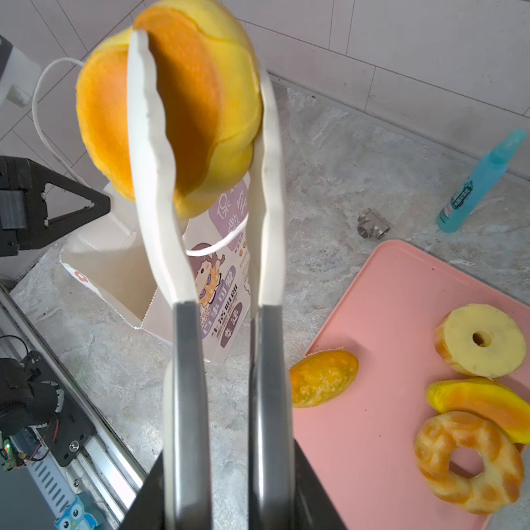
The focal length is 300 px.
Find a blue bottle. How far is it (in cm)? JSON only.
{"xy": [478, 192], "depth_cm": 39.5}
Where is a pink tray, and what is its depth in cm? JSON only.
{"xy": [395, 298], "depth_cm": 45.7}
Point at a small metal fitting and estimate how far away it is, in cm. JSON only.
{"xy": [372, 224], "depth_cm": 48.4}
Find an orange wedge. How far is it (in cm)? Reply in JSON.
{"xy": [487, 411], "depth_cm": 35.9}
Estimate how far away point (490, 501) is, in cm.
33.7
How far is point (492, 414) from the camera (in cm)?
35.7
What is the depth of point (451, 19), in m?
0.417
